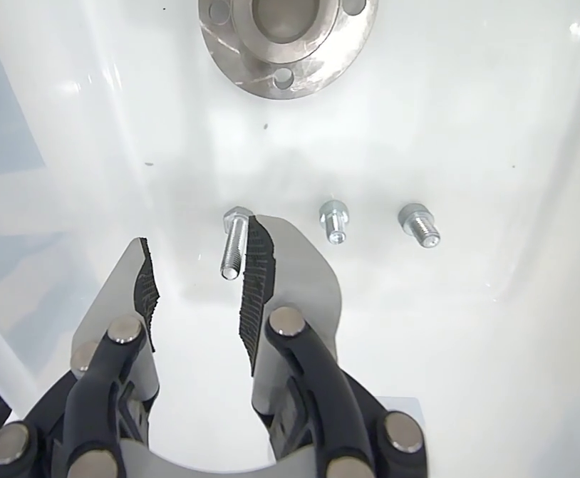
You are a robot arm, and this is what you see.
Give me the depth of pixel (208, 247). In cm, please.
The depth is 17.0 cm.
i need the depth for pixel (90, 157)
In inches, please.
About 5.6 in.
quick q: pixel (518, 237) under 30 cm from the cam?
yes
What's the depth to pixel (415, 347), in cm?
Pixel (415, 347) sits about 20.9 cm away.
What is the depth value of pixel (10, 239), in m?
Approximately 0.159 m.
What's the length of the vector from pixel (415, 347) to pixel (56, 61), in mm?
They're about 228 mm apart.
